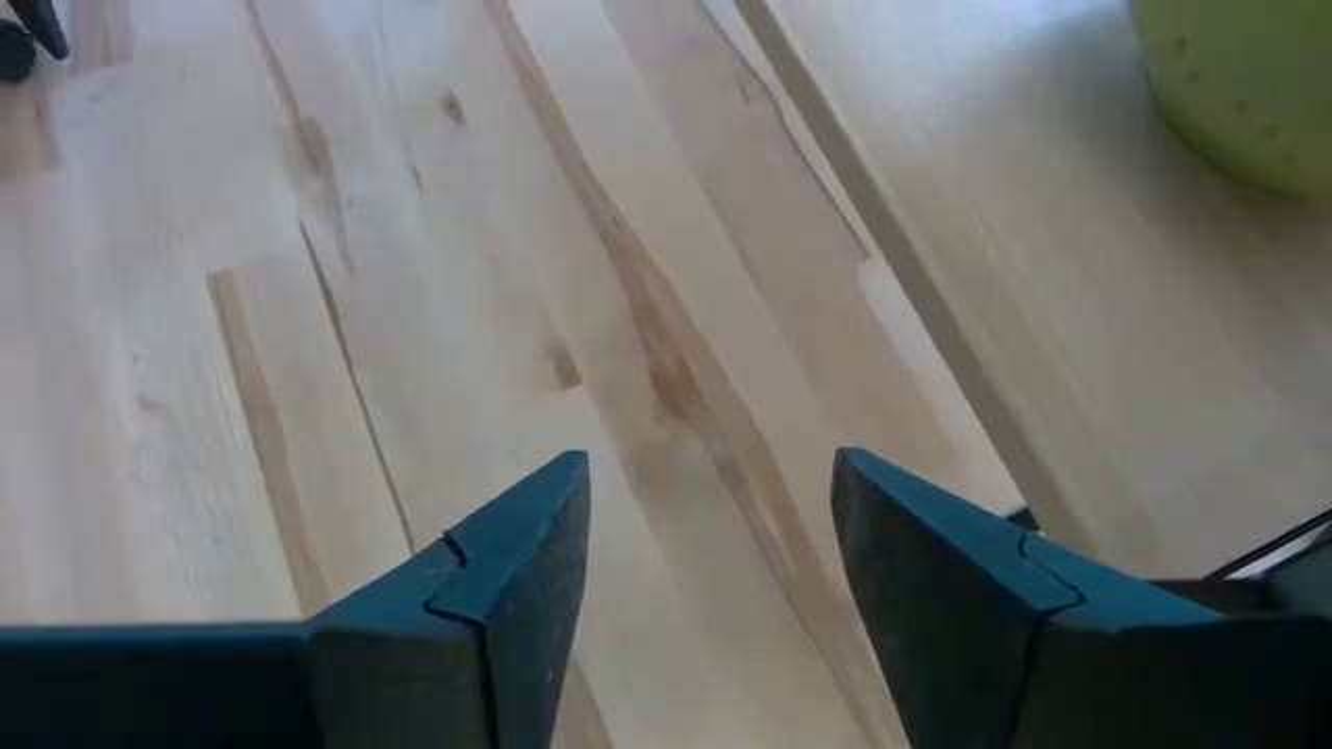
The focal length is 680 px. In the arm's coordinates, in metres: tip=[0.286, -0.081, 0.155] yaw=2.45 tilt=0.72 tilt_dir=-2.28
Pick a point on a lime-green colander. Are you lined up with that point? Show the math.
Lime-green colander: at (1237, 53)
Going straight down, the gripper lands at: (684, 569)
Offset right in the image ≈ 0.090 m
Offset up in the image ≈ 0.072 m
Image right, in the arm's axes = (cos(yaw), sin(yaw)) = (cos(2.45), sin(2.45)) = (-0.770, 0.638)
Image up, in the arm's axes = (-sin(yaw), cos(yaw)) = (-0.638, -0.770)
Move = offset right × image right + offset up × image up = 0.090 × (-0.770, 0.638) + 0.072 × (-0.638, -0.770) = (-0.115, 0.002) m
Target = tip + move = (0.286, -0.081) + (-0.115, 0.002) = (0.171, -0.079) m
Length of the move = √((-0.115)² + 0.002²) = 0.115 m
Lined up (within 0.02 m)? 0.115 ≥ 0.02, so no
